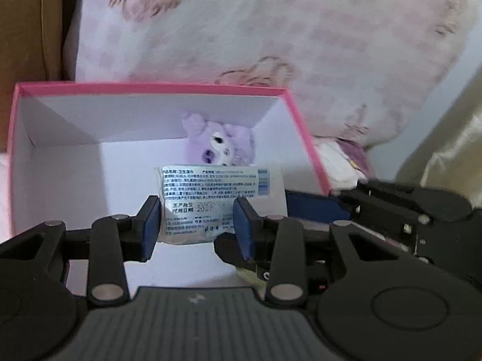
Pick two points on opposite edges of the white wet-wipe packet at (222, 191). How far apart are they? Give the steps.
Physical size ≈ 3.4 cm
Edge pixels: (222, 166), (222, 232)
Size in the image = 232 - 166 = 66 px
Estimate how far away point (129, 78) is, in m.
0.291
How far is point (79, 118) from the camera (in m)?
0.296
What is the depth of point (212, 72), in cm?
31.4
